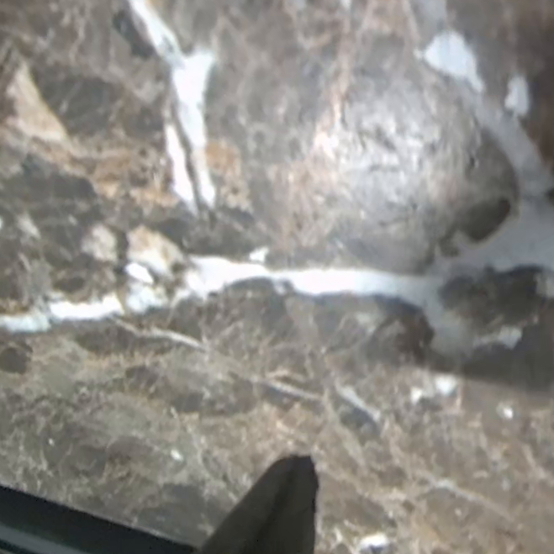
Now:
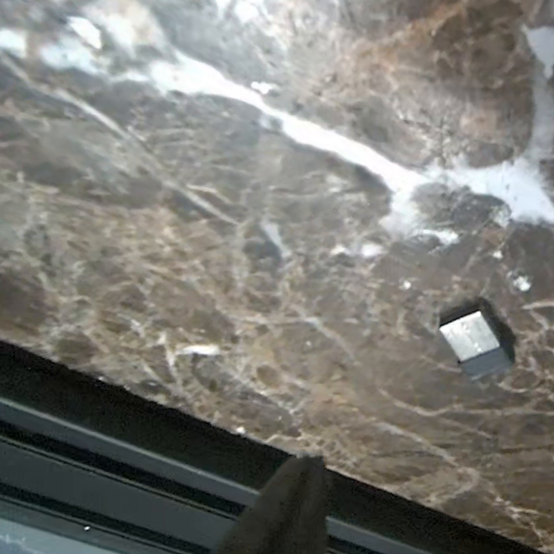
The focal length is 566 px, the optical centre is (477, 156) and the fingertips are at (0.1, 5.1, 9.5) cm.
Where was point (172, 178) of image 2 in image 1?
[254, 372]
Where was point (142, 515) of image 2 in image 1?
out of view
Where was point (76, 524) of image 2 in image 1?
out of view
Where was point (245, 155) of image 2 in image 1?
[285, 327]
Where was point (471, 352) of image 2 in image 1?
out of view
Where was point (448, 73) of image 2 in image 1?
[382, 151]
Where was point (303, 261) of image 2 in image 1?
[394, 418]
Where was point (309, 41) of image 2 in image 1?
[261, 193]
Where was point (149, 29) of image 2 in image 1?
[167, 249]
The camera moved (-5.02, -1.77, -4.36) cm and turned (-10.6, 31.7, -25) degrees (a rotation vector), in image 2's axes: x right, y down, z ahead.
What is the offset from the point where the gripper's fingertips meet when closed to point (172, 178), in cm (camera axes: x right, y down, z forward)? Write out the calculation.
Match in image 1: (254, 372)
Lens distortion: small
Corrected for the turn = (254, 372) rotated by (10.6, -31.7, 25) degrees = (-349, 84)
Parallax in x = -349 − 172 = -521 px
Pixels from centre = -349 − 477 = -826 px
Depth = (focal length × move right − pixels from centre × move ahead) / parallax = (566 × (-5.02) − (-826) × (-4.36)) / (-521) = (-2841.32 − 3601.36) / (-521) = -6442.68 / (-521) = 12.4 cm
Right of the camera = (x − centre x) × depth / focal length = (172 − 477) × 12.4 / 566 = -6.7 cm
Down from the camera = (y − centre y) × depth / focal length = (178 − 156) × 12.4 / 566 = 0.5 cm
Offset = (right, down, depth) − fingertips = (-6.7, 0.5, 12.4) − (0.1, 5.1, 9.5) = (-6.8, -4.6, 2.9) cm
Would the fingertips close on that exact spot? no
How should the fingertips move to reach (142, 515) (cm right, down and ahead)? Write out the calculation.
Match in image 1: out of view, so can't triangulate
Depth by eye ≈ 18.5 cm
Right of the camera ≈ -11.0 cm
Down from the camera ≈ 11.0 cm
Offset = (right, down, depth) − fingertips = (-11.0, 11.0, 18.5) − (0.1, 5.1, 9.5) = (-11.1, 5.9, 9.0) cm
Would the fingertips close on that exact spot? no
